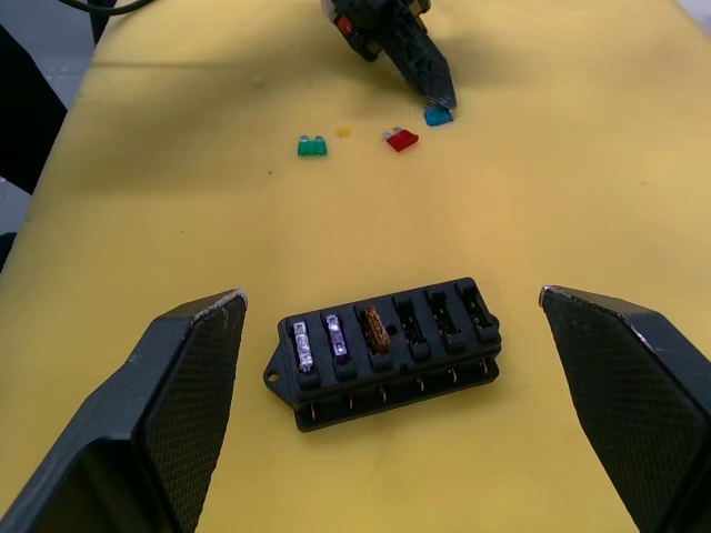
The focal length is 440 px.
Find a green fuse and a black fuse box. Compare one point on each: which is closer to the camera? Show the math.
Green fuse: at (309, 147), depth ≈ 27.4 cm
Black fuse box: at (440, 327), depth ≈ 18.9 cm
Depths: 18.9 < 27.4
Answer: black fuse box
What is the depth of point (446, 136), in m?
0.294
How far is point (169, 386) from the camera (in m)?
0.063
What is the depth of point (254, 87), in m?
0.308
